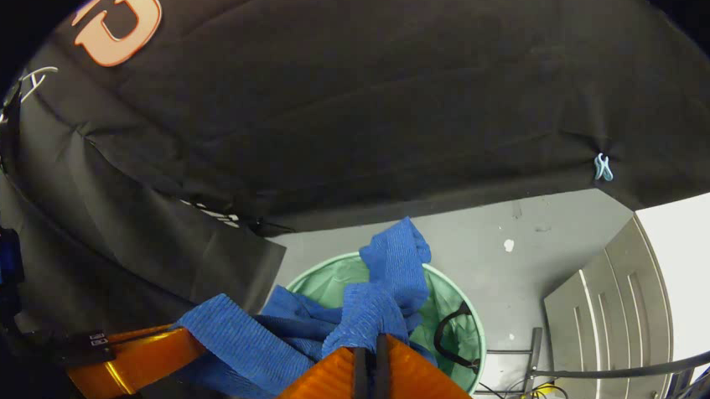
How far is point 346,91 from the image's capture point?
24.33 inches

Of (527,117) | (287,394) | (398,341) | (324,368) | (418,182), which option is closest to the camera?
(287,394)

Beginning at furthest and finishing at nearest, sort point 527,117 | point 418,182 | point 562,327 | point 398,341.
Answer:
point 418,182, point 527,117, point 562,327, point 398,341

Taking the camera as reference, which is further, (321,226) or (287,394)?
(321,226)

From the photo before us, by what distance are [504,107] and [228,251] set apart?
1177mm

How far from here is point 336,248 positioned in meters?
1.13

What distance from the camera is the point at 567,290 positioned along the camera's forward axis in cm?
47.4

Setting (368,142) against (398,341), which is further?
(368,142)

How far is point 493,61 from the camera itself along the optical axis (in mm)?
530

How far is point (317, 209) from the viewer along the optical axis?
3.364 feet

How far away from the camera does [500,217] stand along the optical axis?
3.000 ft

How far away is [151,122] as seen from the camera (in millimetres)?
565

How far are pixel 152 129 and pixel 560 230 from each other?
1.41 meters

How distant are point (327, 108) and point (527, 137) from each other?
61.7 centimetres

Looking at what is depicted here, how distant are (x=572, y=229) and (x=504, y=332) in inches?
20.34

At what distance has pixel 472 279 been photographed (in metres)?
0.81

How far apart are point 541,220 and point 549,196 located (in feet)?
0.47

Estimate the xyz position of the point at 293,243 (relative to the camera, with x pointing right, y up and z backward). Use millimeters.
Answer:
(-290, -230, -1227)

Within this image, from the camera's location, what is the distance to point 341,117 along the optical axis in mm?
682

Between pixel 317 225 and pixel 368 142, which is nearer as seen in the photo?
pixel 368 142

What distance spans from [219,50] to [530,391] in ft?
4.12

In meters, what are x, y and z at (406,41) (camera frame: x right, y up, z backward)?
(0.111, 0.413, -0.507)

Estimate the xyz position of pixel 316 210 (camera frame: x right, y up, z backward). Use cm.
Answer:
(-14.9, -4.8, -103.1)
